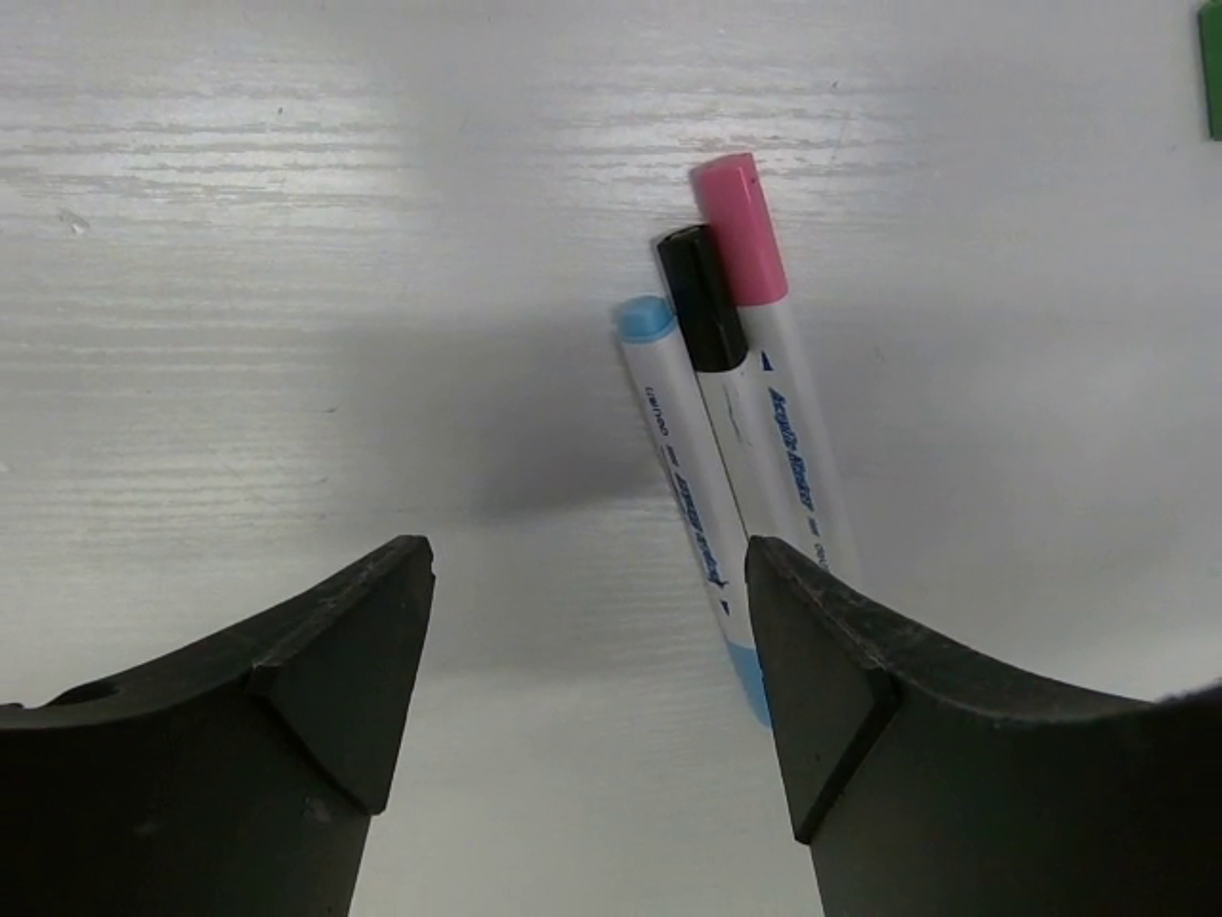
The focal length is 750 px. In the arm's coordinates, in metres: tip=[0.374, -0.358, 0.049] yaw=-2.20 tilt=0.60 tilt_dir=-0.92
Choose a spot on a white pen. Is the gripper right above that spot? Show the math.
White pen: pixel (652, 342)
Where the gripper would land: (567, 500)
Error right in the image ≈ 0.017 m
Error up in the image ≈ 0.037 m
Image right, in the arm's axes = (cos(yaw), sin(yaw)) = (cos(-2.20), sin(-2.20)) = (-0.589, -0.808)
Image up, in the arm's axes = (-sin(yaw), cos(yaw)) = (0.808, -0.589)
Move = error right × image right + error up × image up = 0.017 × (-0.589, -0.808) + 0.037 × (0.808, -0.589) = (0.020, -0.036) m
New position = tip + move = (0.374, -0.358) + (0.020, -0.036) = (0.394, -0.394) m
Length of the move = √(0.020² + (-0.036)²) = 0.041 m
Lined up (within 0.02 m)? 0.041 ≥ 0.02, so no
